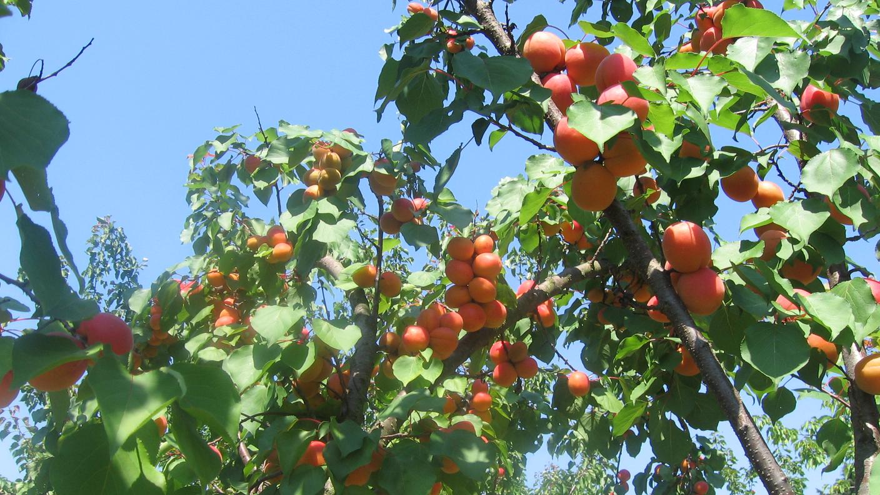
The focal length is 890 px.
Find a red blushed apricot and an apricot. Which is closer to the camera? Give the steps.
Red blushed apricot: at (624, 100), depth ≈ 82.8 cm
Apricot: at (60, 371), depth ≈ 64.9 cm
Depths: 64.9 < 82.8
Answer: apricot
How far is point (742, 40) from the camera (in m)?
0.862
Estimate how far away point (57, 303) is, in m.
0.581
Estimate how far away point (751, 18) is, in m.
0.841
